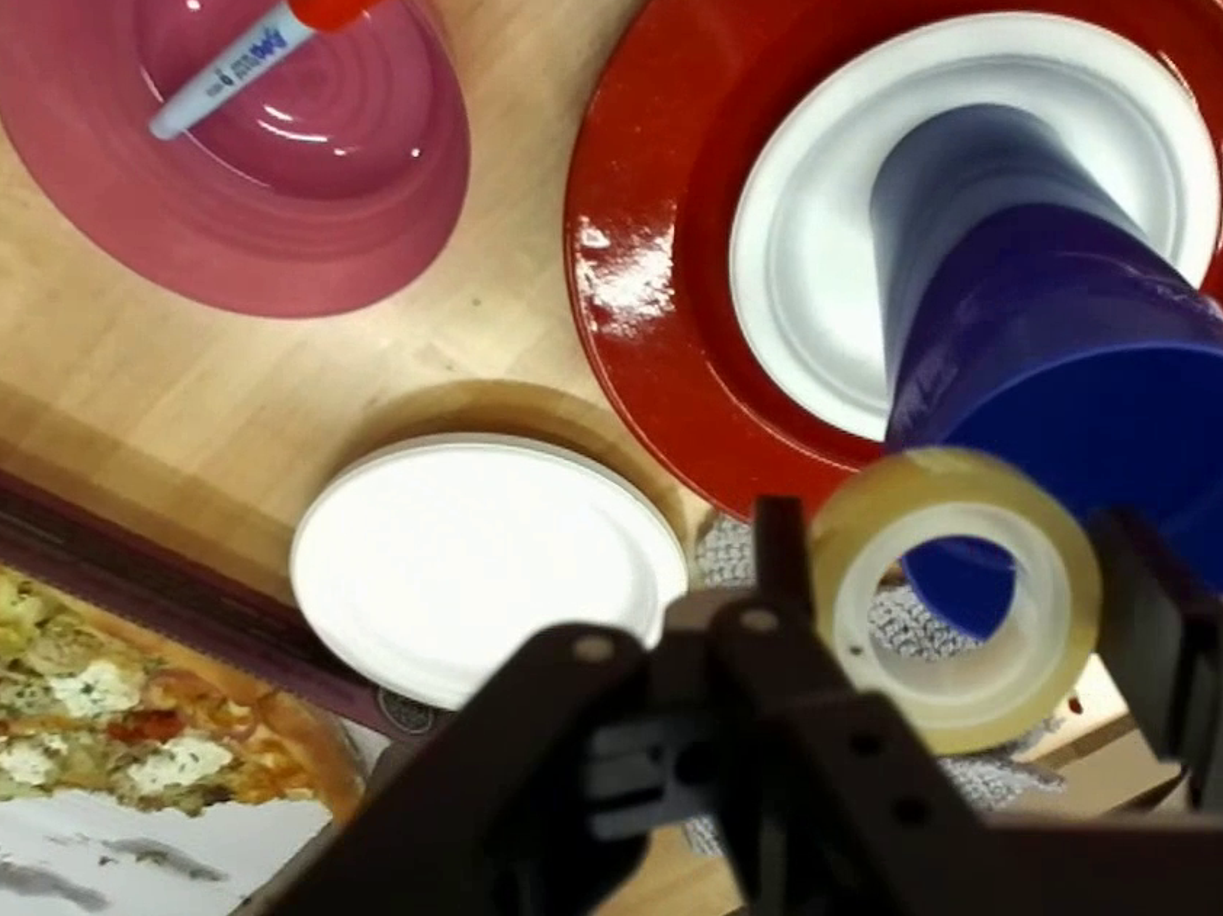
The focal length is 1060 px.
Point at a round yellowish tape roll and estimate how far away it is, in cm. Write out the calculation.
Pixel: (933, 492)
Opposite edges: (837, 493), (1069, 690)
Size in the image = √((1069 − 837)² + (690 − 493)²) = 304 px
Actual size ≈ 4.7 cm
Distance = focal length × actual size ÷ size in the image = 1060 × 4.7 ÷ 304 = 16.4 cm
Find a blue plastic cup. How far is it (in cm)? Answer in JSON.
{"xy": [1191, 453], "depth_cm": 25.8}
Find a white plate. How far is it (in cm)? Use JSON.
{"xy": [475, 540], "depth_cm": 42.1}
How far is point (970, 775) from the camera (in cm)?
48.6
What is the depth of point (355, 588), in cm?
43.2
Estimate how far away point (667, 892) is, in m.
0.62
